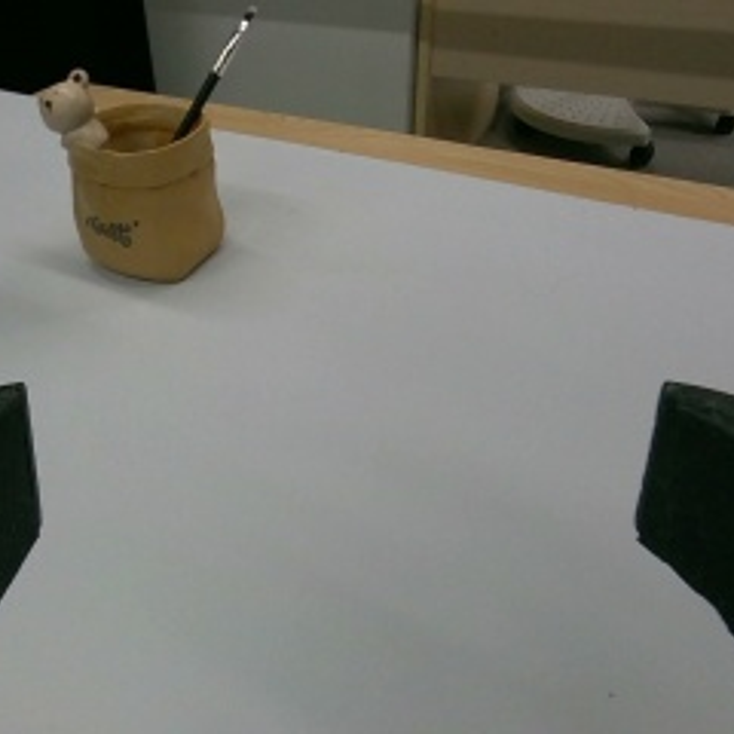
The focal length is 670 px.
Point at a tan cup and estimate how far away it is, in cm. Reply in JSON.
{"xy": [145, 200], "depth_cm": 33.9}
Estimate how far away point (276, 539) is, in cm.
23.9
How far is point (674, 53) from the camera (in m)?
1.236
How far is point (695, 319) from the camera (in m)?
0.316
